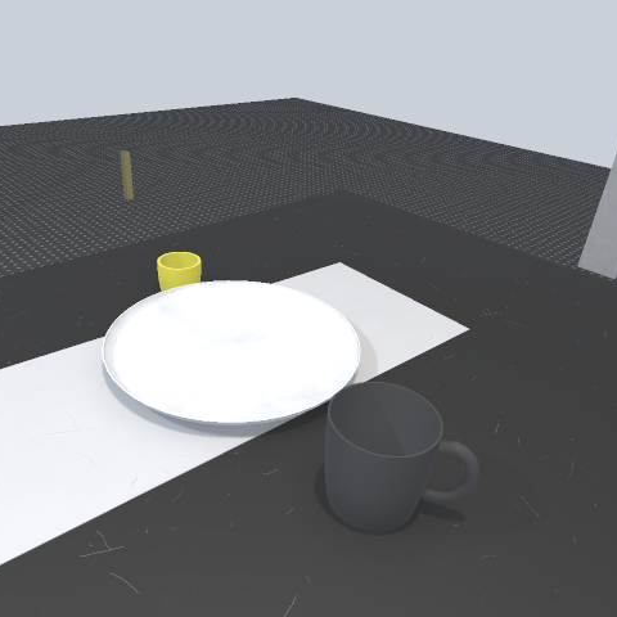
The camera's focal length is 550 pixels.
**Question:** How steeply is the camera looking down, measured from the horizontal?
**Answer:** 29 degrees

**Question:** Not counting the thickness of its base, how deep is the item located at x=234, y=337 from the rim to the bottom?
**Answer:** 2 centimetres

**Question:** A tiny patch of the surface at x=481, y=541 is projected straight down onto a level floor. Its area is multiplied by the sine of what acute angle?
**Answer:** 90 degrees

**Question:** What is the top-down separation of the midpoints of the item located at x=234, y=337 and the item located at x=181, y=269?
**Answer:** 17 centimetres

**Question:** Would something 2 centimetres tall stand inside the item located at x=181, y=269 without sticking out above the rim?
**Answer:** Yes

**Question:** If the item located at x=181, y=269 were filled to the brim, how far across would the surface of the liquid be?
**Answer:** 5 centimetres

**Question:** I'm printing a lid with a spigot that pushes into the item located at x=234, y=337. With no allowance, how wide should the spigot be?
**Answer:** 28 centimetres

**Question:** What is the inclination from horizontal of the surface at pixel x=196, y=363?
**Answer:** 0 degrees

